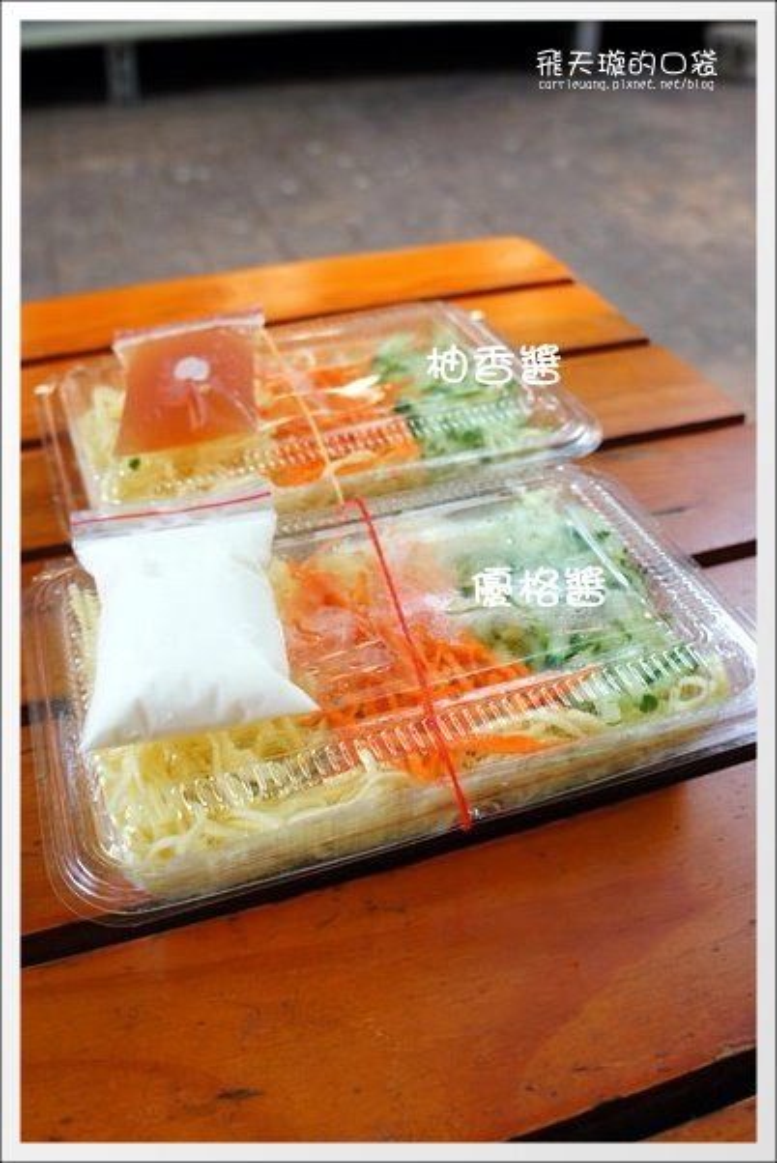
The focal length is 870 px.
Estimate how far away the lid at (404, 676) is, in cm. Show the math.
Edge pixels: (36, 773), (753, 635)
Actual span ≈ 22.6 cm
Span in the image = √((753 - 36)² + (773 - 635)²) = 730 px
Depth = focal length × actual span / span in the image = 870 × 22.6 / 730 = 26.9 cm
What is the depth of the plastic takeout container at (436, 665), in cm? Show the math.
Edge pixels: (36, 771), (753, 633)
Actual span ≈ 22.6 cm
Span in the image = √((753 - 36)² + (771 - 633)²) = 730 px
Depth = focal length × actual span / span in the image = 870 × 22.6 / 730 = 26.9 cm
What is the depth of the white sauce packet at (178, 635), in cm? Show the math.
Edge pixels: (81, 744), (316, 703)
Actual span ≈ 6.7 cm
Span in the image = √((316 - 81)² + (744 - 703)²) = 239 px
Depth = focal length × actual span / span in the image = 870 × 6.7 / 239 = 24.4 cm
